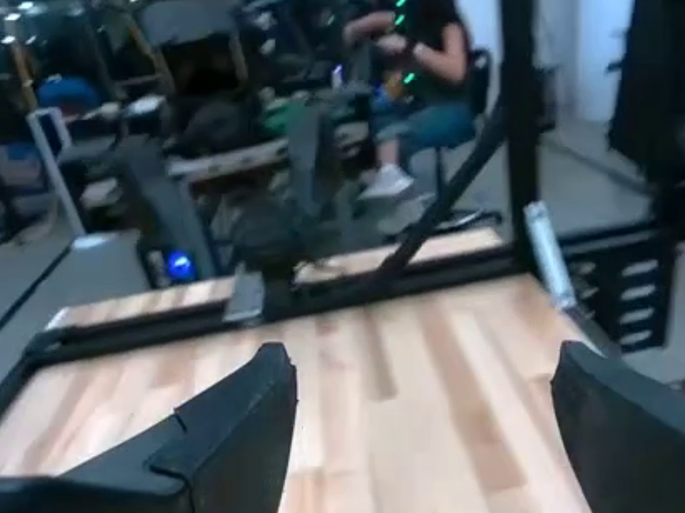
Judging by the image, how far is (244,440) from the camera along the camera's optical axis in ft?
0.24

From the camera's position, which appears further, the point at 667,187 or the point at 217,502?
the point at 667,187

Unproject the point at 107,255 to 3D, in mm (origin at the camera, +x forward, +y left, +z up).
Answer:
(3883, 1644, 2)

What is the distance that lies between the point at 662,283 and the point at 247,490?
899 millimetres

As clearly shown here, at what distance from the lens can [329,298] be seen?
2.623 feet

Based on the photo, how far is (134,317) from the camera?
34.41 inches

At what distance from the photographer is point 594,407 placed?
0.277ft

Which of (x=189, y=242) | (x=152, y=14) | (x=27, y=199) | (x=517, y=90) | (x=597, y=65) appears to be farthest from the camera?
(x=27, y=199)

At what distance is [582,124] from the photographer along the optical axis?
441.9 centimetres

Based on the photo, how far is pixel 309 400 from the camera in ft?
2.04

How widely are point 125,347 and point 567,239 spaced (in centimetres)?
69.4

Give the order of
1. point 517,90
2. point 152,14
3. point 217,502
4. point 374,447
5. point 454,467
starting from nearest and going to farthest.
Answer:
point 217,502 → point 152,14 → point 454,467 → point 374,447 → point 517,90

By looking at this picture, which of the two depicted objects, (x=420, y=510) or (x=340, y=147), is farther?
(x=420, y=510)

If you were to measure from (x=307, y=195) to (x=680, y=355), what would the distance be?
6.766ft

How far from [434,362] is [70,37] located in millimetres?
4158

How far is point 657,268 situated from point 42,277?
12.282 ft

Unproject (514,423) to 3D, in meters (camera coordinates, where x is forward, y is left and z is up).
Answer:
(0.528, -0.173, -0.169)

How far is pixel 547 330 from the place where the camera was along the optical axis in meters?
0.66

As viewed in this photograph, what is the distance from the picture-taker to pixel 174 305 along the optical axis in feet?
2.98

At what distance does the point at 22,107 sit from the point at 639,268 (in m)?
4.43

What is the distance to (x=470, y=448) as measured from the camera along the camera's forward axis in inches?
20.01

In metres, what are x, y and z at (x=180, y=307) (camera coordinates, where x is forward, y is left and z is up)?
(0.877, 0.257, -0.082)
